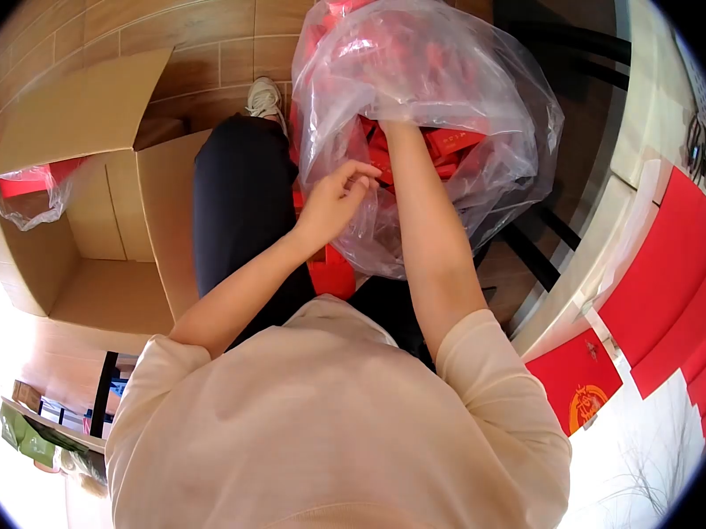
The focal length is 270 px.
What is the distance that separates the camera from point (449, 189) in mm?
442

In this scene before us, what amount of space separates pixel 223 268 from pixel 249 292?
1.99 inches

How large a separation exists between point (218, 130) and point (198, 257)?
0.165 meters

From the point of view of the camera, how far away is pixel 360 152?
0.436 meters

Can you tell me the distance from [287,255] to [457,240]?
0.192 metres

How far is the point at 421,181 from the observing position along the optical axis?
31.2cm

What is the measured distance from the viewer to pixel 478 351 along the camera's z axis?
0.209 m

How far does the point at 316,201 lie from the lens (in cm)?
30.1

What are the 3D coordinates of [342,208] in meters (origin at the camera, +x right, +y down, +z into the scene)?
(-0.012, -0.063, 0.304)

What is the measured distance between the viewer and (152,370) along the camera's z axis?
0.194 metres

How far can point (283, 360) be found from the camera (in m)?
0.245

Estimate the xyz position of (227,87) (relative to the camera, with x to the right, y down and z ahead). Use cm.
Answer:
(-34.1, -49.7, 58.1)

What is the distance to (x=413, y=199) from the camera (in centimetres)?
31.6

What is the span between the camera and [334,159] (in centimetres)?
36.3

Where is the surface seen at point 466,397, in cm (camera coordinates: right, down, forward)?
(9.9, 11.4, 20.0)

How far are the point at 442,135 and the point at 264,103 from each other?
17.09 inches
